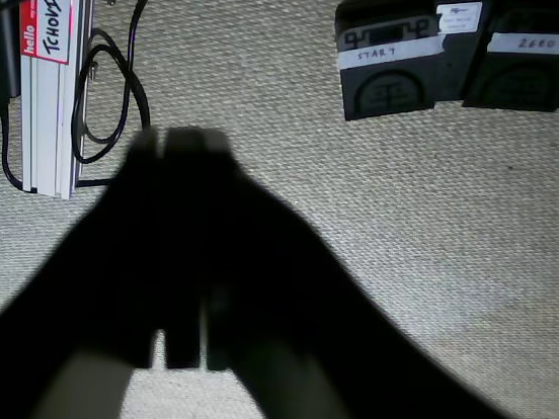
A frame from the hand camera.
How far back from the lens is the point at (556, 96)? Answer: around 0.603 m
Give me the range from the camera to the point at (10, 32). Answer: around 0.530 m
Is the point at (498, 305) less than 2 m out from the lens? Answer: yep
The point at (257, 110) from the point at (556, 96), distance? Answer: around 0.305 m
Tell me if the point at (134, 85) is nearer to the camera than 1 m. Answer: yep
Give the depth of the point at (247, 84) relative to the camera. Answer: around 0.634 m
